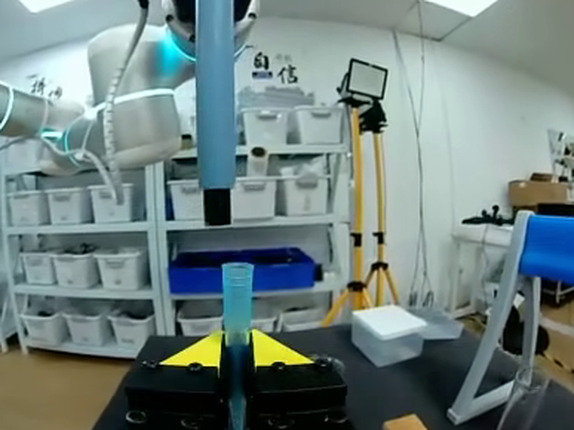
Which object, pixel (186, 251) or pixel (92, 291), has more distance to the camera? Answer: Pixel (186, 251)
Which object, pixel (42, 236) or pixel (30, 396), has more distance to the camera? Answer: Pixel (42, 236)
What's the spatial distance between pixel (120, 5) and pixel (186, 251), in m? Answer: About 2.03 m
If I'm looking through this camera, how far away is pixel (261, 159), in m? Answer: About 1.62 m
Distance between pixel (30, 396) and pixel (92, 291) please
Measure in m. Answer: About 0.81 m
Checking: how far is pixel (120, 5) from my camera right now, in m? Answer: About 1.76 m
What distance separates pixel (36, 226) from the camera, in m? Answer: About 1.56 m
